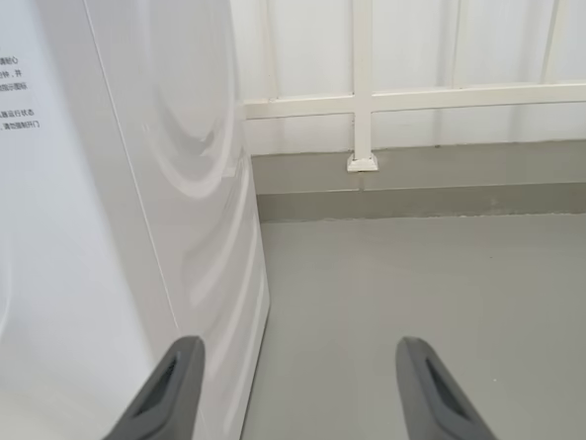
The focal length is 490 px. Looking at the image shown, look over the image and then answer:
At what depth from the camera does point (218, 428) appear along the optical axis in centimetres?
47.8

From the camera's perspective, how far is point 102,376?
0.35 metres

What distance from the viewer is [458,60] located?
3.369 feet

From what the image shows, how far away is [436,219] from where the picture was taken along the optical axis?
1.00m

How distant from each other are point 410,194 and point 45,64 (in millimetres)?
832

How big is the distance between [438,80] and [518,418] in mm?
739

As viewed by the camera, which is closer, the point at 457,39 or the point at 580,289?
the point at 580,289

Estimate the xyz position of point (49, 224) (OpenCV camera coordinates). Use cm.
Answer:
(-14.8, 0.3, 29.0)

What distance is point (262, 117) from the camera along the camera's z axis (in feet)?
3.45

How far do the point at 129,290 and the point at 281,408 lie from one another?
0.37 meters

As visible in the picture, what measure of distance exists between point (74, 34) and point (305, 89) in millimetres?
852

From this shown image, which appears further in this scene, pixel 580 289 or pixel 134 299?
pixel 580 289

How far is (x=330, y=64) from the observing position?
1057 millimetres

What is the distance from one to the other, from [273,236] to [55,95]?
0.75m

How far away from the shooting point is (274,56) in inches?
41.21

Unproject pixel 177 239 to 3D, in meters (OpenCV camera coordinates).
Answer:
(-0.096, 0.017, 0.393)

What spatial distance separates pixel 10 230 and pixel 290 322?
51.7 centimetres

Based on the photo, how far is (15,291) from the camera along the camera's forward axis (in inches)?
12.54

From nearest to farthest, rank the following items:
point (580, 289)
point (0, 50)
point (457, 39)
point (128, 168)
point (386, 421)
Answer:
point (0, 50) < point (128, 168) < point (386, 421) < point (580, 289) < point (457, 39)

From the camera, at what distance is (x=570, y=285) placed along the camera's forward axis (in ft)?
2.55

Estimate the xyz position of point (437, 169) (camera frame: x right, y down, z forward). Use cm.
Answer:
(30.4, -10.4, 105.4)

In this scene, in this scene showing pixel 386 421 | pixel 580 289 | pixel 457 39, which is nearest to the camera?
pixel 386 421

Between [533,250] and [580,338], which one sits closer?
[580,338]
